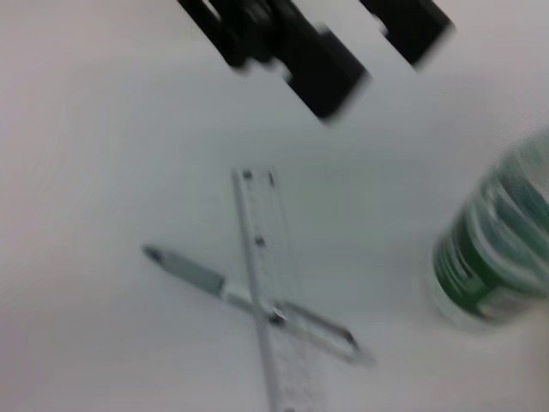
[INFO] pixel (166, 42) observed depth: 15 in
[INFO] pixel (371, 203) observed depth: 13 in
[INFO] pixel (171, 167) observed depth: 14 in
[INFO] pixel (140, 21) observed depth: 16 in
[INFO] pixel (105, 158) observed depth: 14 in
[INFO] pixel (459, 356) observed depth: 12 in
